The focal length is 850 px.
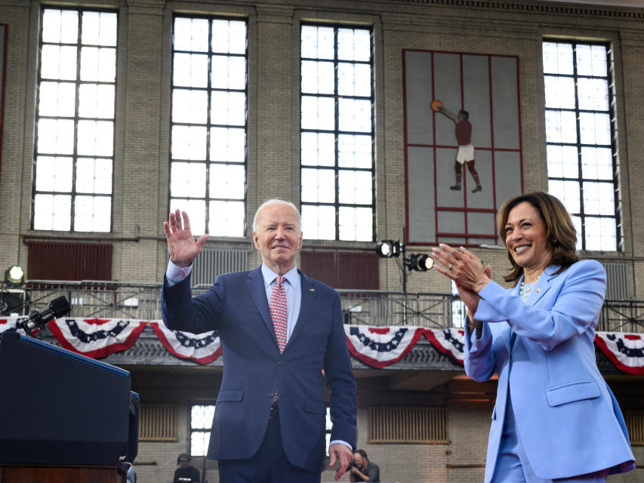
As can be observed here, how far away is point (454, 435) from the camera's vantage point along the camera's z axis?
1960 cm

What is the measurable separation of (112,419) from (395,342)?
13056mm

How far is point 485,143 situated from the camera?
21.6 meters

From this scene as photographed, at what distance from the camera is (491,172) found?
21.5 metres

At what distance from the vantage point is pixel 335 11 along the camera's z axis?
21766 mm

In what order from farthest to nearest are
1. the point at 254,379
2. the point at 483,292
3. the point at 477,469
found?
the point at 477,469, the point at 254,379, the point at 483,292

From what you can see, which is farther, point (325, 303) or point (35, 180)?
point (35, 180)

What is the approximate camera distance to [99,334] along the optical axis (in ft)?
50.0

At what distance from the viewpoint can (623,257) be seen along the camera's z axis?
21456mm

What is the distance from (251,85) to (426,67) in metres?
4.49

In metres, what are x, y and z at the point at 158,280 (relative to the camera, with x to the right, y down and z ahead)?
(-3.81, 0.91, 19.90)

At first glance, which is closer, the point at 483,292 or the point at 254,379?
the point at 483,292

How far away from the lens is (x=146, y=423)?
732 inches

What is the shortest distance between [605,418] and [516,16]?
2098 cm

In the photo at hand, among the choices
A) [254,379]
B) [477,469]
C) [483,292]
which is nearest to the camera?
[483,292]

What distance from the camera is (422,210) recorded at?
69.3 feet

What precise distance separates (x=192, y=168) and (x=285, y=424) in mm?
17793

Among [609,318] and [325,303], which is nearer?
[325,303]

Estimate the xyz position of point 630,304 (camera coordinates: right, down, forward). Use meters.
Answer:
(7.31, 1.49, 20.16)

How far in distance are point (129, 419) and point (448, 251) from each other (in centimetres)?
163

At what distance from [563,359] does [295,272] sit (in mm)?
1329

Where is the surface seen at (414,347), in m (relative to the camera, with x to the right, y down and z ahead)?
(1.77, 2.04, 16.36)

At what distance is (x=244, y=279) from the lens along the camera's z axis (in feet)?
12.3
